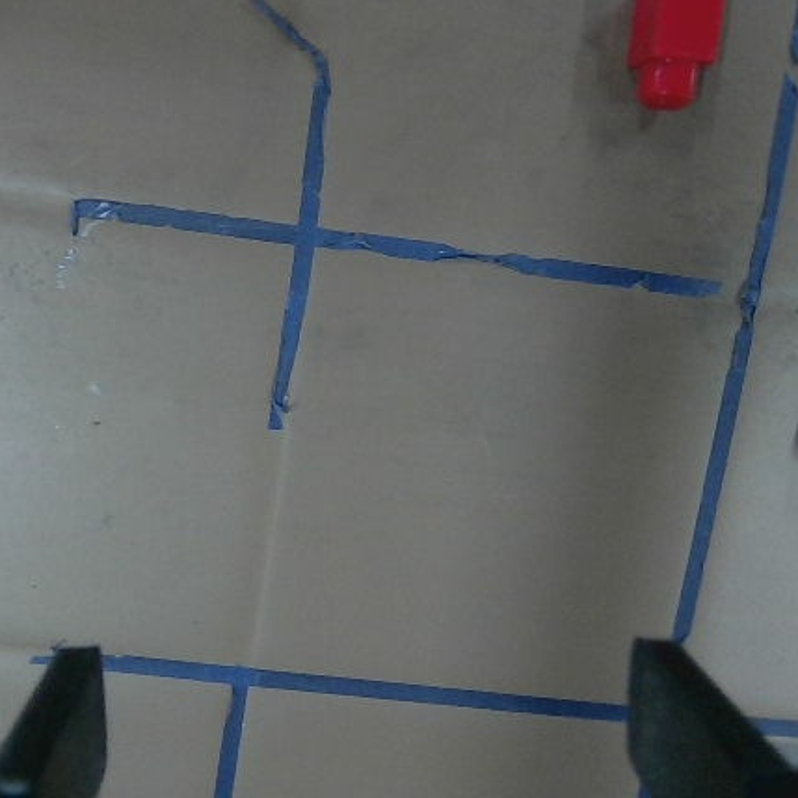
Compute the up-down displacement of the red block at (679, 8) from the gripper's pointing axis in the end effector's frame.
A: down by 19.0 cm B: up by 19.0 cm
B
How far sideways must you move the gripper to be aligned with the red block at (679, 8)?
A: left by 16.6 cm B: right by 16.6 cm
B
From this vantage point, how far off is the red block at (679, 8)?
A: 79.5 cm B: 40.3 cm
B
